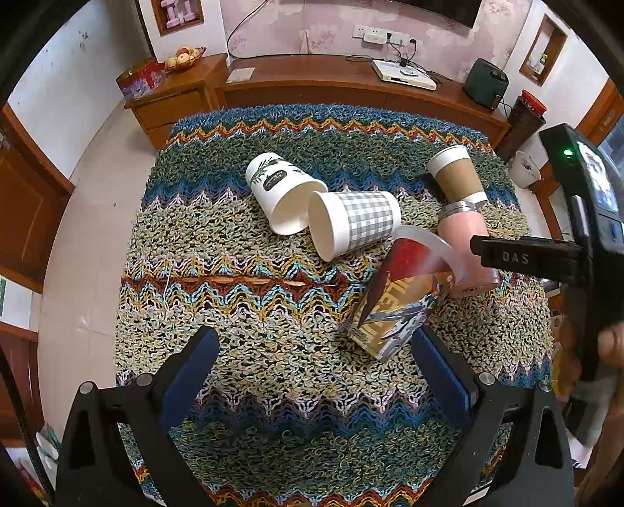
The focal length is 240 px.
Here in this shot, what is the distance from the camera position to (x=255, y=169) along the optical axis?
0.25m

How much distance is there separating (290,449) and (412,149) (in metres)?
0.45

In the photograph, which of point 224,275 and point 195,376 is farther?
point 224,275

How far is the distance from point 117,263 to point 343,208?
125.7 cm

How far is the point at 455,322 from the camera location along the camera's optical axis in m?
0.25

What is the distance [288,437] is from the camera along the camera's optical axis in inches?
7.89

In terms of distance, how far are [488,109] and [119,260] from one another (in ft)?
7.48

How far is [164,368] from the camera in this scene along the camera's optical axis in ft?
0.24

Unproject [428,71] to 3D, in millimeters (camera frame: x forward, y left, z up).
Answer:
(1040, -732, 1202)

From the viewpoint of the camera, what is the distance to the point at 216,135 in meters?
0.34

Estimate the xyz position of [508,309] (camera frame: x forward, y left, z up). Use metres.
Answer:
(0.249, -0.275, -0.069)

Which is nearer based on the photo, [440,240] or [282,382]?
[440,240]

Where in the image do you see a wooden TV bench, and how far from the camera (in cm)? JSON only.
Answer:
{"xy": [351, 78], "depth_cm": 92.0}

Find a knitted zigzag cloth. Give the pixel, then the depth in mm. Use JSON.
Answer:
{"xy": [242, 308], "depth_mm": 248}

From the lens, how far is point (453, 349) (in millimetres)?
234

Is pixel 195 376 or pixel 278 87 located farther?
pixel 278 87

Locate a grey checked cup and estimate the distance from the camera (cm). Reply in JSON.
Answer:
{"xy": [355, 224], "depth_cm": 21.8}

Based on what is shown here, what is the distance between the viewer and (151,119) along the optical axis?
0.87 m

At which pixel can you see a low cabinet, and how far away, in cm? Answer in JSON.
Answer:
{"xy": [172, 101], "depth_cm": 81.1}

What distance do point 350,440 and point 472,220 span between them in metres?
0.28

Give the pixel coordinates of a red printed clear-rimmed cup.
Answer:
(402, 296)

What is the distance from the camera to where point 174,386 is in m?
0.07
